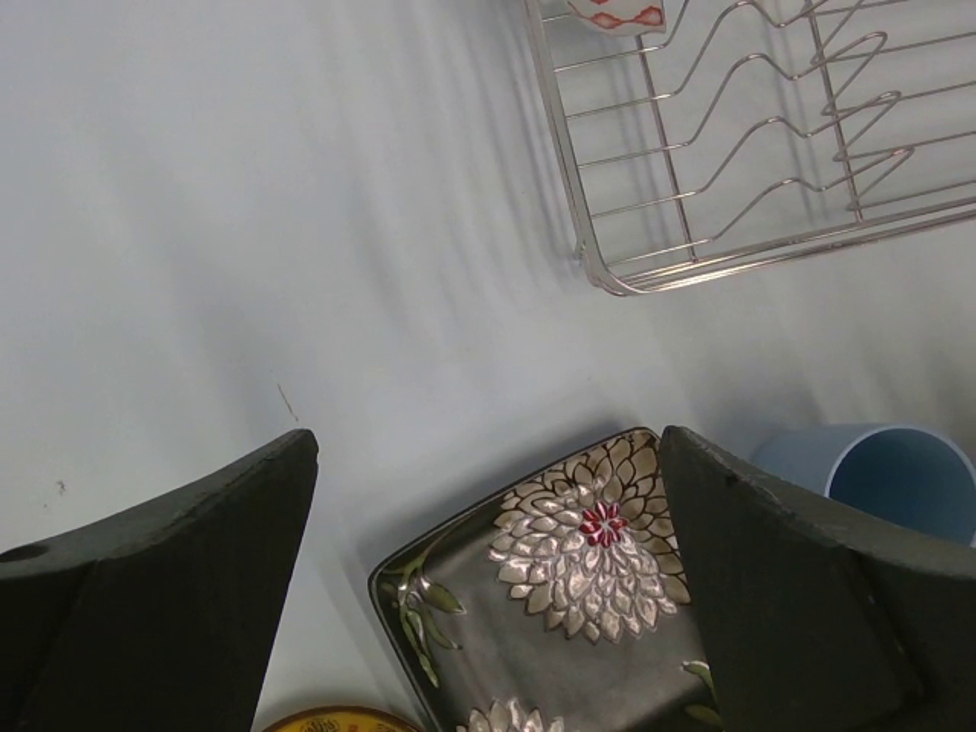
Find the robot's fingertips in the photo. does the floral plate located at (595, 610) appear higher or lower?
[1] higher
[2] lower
[2] lower
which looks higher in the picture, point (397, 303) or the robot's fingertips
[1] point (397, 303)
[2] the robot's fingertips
[1] point (397, 303)
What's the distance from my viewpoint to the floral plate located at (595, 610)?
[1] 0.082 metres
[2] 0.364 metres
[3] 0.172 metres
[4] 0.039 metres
[2] 0.364 metres
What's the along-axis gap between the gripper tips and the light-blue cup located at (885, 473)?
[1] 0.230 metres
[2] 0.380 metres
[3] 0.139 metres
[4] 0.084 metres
[4] 0.084 metres
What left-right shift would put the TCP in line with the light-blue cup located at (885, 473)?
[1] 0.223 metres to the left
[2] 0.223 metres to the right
[2] 0.223 metres to the right
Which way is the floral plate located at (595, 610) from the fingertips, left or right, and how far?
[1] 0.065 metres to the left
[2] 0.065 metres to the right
[2] 0.065 metres to the right
